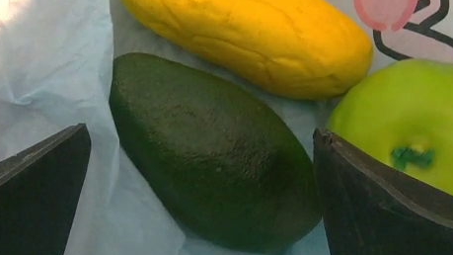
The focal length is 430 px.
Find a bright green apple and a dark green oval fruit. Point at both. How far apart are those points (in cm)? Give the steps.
Bright green apple: at (439, 134), depth ≈ 14.6 cm
Dark green oval fruit: at (212, 155), depth ≈ 15.1 cm
Gap in the image plane ≈ 7.8 cm
Depth gap = 15.1 − 14.6 = 0.5 cm
Distance = √(gap in the image plane² + depth gap²) = √(7.8² + 0.5²) = 7.8 cm
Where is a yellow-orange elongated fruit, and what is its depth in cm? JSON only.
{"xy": [243, 11], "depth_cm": 16.8}
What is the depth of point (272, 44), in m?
0.169
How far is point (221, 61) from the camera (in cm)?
18.3
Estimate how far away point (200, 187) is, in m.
0.152
